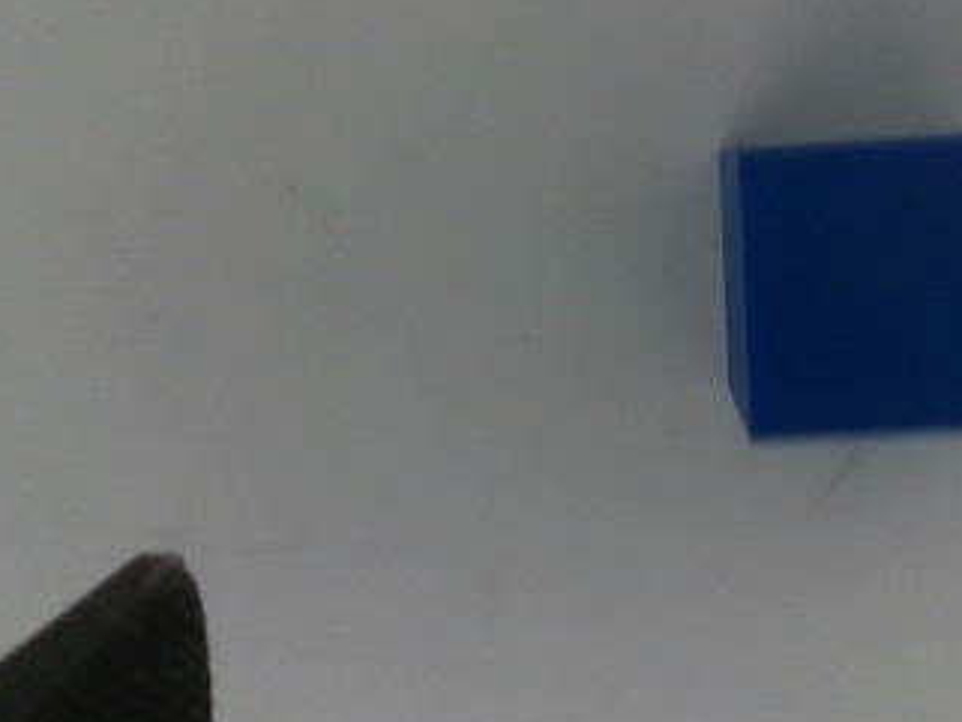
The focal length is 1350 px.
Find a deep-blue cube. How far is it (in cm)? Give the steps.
Pixel: (885, 280)
Edge pixels: (878, 141), (890, 434)
Size in pixels = sqrt((890 - 878)^2 + (434 - 141)^2) = 293 px
True size ≈ 5.0 cm
Depth = focal length * true size / size in pixels = 1350 * 5.0 / 293 = 23.0 cm
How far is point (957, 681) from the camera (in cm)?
28.8
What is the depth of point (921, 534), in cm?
28.6
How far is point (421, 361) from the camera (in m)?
0.29
